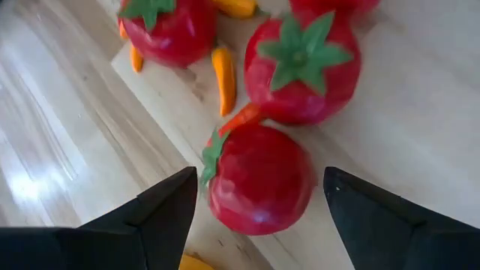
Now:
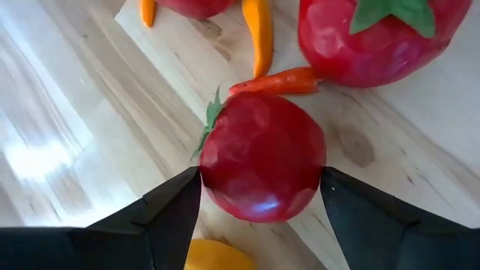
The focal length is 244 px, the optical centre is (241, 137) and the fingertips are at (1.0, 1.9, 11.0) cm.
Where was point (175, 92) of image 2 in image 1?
[158, 126]
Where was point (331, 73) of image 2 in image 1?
[271, 114]
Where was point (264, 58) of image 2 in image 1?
[227, 100]
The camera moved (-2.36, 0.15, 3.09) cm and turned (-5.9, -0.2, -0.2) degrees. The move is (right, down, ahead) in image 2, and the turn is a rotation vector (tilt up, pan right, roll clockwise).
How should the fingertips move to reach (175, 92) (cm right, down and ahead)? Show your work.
Match in image 1: (158, 126)
Lens distortion: small
With the camera's turn undone = (158, 126) rotated by (5.9, 0.2, 0.2) degrees = (158, 100)
Shift in x = 158 - 175 = -17 px
Pixels from centre = 158 - 241 = -83 px
Depth = (focal length * move right - pixels from centre * move ahead) / shift = (244 * (-2.36) - (-83) * 3.09) / (-17) = (-575.84 - (-256.47)) / (-17) = -319.37 / (-17) = 18.8 cm
Right of the camera = (x - centre x) * depth / focal length = (175 - 241) * 18.8 / 244 = -5.1 cm
Down from the camera = (y - centre y) * depth / focal length = (92 - 137) * 18.8 / 244 = -3.5 cm
From the fingertips = (right, down, depth) - fingertips = (-5.1, -3.5, 18.8) - (1.0, 1.9, 11.0) = (-6.1, -5.4, 7.8) cm
If I closed now, would that point be between the fingertips? no
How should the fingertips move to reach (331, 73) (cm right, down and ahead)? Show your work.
Match in image 1: (271, 114)
Lens distortion: small
With the camera's turn undone = (271, 114) rotated by (5.9, 0.2, 0.2) degrees = (272, 88)
Shift in x = 272 - 331 = -59 px
Pixels from centre = 272 - 241 = 31 px
Depth = (focal length * move right - pixels from centre * move ahead) / shift = (244 * (-2.36) - 31 * 3.09) / (-59) = (-575.84 - 95.79) / (-59) = -671.63 / (-59) = 11.4 cm
Right of the camera = (x - centre x) * depth / focal length = (331 - 241) * 11.4 / 244 = 4.2 cm
Down from the camera = (y - centre y) * depth / focal length = (73 - 137) * 11.4 / 244 = -3.0 cm
From the fingertips = (right, down, depth) - fingertips = (4.2, -3.0, 11.4) - (1.0, 1.9, 11.0) = (3.2, -4.9, 0.4) cm
If I closed now, would that point be between the fingertips? no
